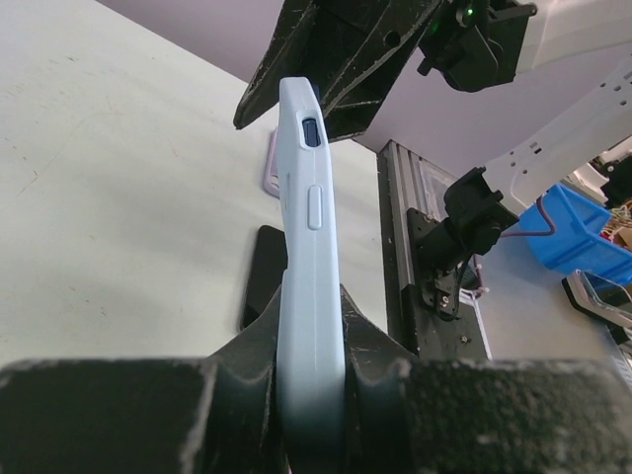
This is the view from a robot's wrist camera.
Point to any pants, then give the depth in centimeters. I can't tell, because I don't see any pants.
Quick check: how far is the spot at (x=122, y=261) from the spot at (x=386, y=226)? About 38.4 cm.
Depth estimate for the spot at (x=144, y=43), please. About 57.6 cm.
